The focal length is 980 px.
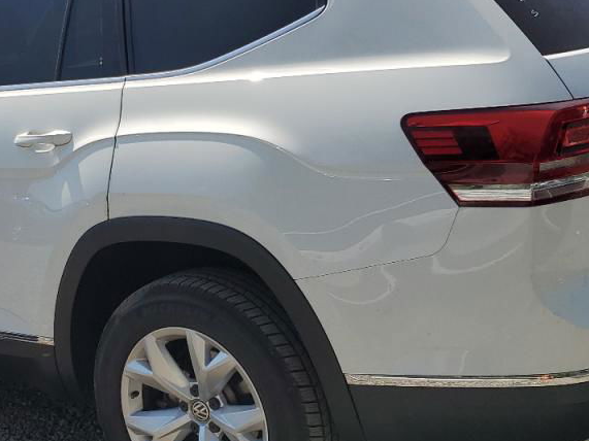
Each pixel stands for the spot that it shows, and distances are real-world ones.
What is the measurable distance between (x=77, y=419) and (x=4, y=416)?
0.32 m

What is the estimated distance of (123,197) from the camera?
2.78m

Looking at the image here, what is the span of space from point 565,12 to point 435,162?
59 cm

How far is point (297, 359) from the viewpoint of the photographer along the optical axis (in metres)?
2.62

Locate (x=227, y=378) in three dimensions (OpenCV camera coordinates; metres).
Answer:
(-0.19, 0.44, 2.75)

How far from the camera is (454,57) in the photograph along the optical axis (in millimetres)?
2438

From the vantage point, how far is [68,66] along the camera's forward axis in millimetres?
3065

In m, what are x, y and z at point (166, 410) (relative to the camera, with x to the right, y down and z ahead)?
(-0.38, 0.57, 2.92)

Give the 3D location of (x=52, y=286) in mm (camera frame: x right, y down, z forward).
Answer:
(-762, 210, 3017)

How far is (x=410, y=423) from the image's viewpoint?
2543 mm

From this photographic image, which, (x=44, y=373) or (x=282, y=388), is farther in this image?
(x=44, y=373)

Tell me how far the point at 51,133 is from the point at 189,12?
0.56m

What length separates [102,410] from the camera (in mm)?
2995

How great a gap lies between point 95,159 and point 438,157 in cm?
105

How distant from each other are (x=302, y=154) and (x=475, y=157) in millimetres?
430

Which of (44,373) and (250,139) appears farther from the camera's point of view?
(44,373)

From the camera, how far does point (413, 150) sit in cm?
239

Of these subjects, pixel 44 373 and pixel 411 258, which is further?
pixel 44 373

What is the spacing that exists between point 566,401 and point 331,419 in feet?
1.96

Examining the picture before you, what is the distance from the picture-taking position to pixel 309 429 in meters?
2.63

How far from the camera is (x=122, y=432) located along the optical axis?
2977mm
